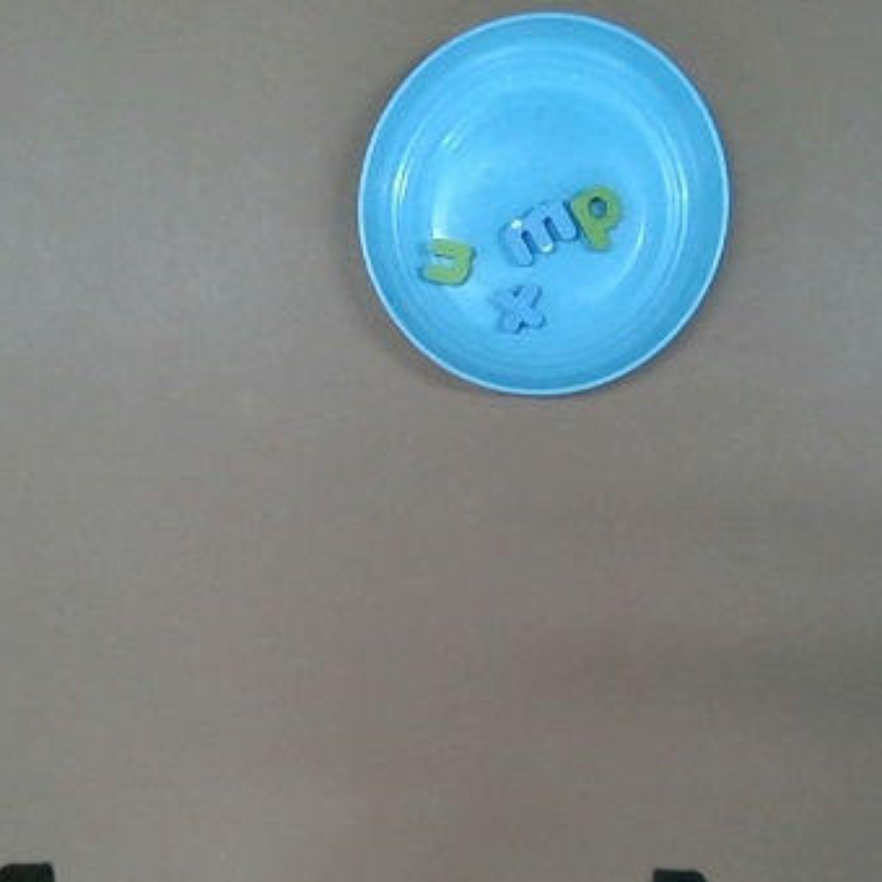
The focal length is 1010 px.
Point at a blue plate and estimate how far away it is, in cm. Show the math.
Pixel: (543, 211)
Edge pixels: (543, 14), (543, 393)
Apparent size = 393 − 14 = 379 px
True size ≈ 19.8 cm
Distance = focal length × true size / apparent size = 1010 × 19.8 / 379 = 52.8 cm
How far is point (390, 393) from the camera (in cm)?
58.8
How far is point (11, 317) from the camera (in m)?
0.589
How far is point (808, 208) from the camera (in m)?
0.559
